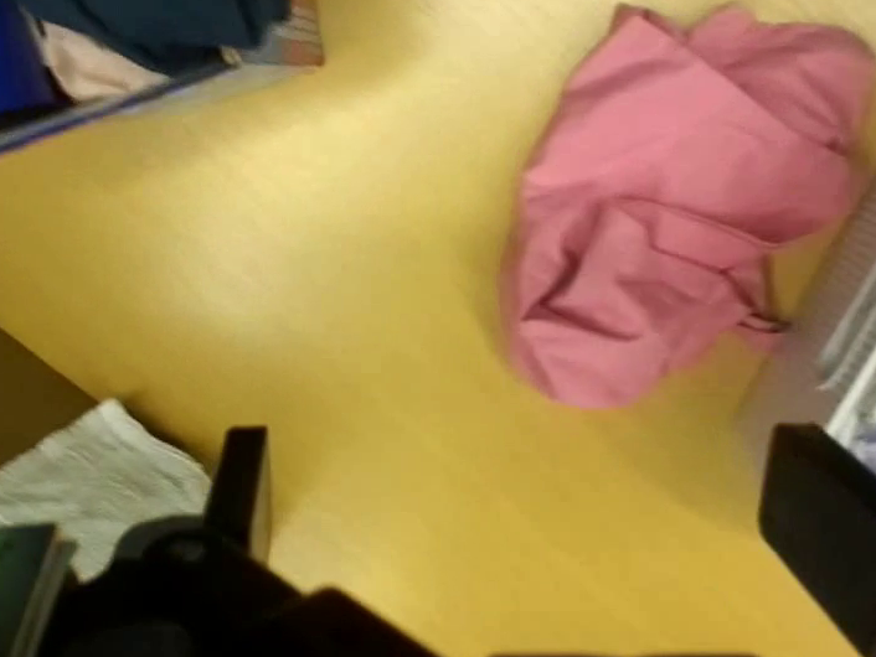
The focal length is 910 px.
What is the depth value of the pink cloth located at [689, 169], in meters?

0.571 meters

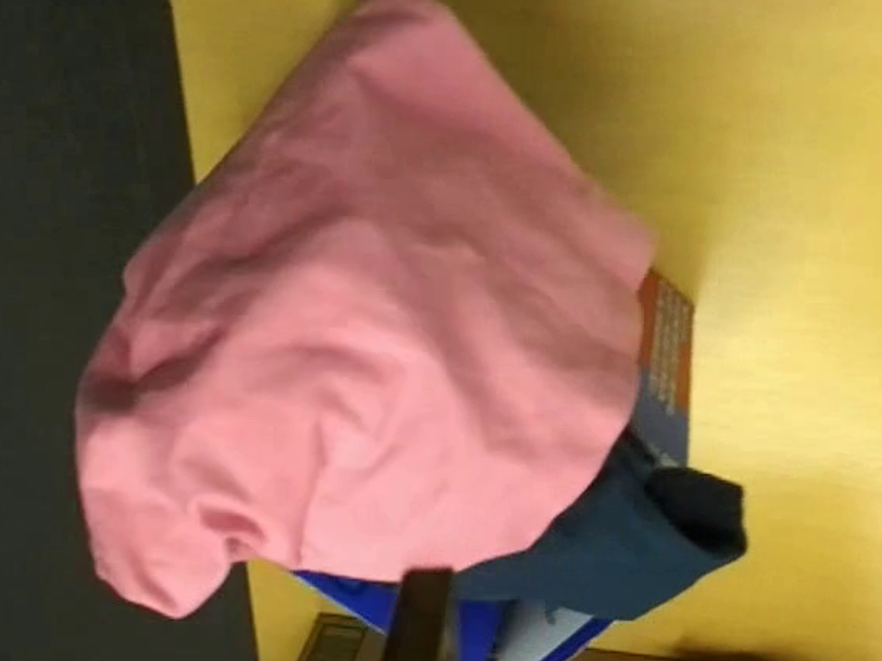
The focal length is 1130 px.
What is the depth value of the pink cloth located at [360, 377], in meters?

0.401 meters

